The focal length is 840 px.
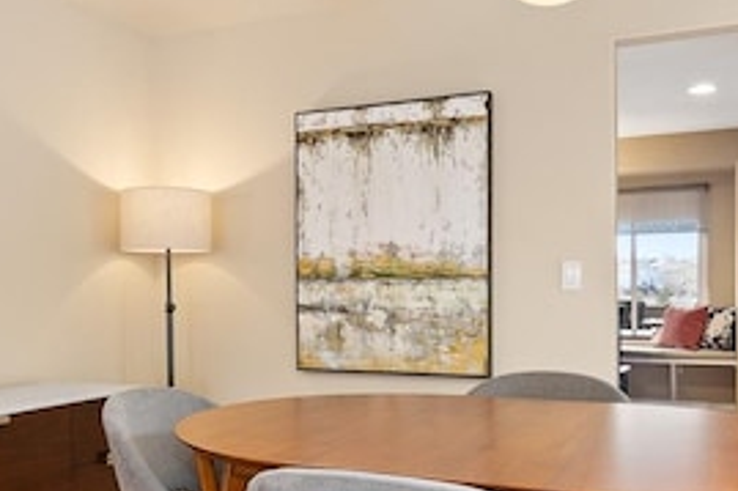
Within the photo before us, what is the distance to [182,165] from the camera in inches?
172

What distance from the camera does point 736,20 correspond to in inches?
133

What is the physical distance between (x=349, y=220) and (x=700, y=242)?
6026mm

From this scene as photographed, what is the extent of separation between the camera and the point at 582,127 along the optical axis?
3586 mm

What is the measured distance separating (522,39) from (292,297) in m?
1.58

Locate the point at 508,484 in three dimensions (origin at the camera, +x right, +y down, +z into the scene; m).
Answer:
(0.22, 0.39, 1.36)

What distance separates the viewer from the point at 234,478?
1.66m

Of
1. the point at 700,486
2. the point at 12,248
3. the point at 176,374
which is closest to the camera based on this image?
the point at 700,486

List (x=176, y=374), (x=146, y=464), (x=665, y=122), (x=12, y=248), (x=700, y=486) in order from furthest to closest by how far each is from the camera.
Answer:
(x=665, y=122)
(x=176, y=374)
(x=12, y=248)
(x=146, y=464)
(x=700, y=486)

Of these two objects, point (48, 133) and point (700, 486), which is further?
point (48, 133)

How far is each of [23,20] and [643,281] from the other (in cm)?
741

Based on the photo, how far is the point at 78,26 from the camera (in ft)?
12.9

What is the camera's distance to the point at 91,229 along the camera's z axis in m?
3.97

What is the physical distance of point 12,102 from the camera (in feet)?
11.6

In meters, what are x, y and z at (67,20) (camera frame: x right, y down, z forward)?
(-1.40, -1.03, 3.88)

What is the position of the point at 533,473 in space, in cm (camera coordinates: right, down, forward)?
(28, 39, 143)

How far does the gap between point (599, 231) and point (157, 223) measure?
1963 mm

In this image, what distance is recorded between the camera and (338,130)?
13.0ft

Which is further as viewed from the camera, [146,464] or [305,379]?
[305,379]

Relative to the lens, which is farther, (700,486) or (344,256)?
(344,256)

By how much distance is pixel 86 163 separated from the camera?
13.0ft

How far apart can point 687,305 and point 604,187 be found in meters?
5.99

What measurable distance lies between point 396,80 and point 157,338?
1802mm
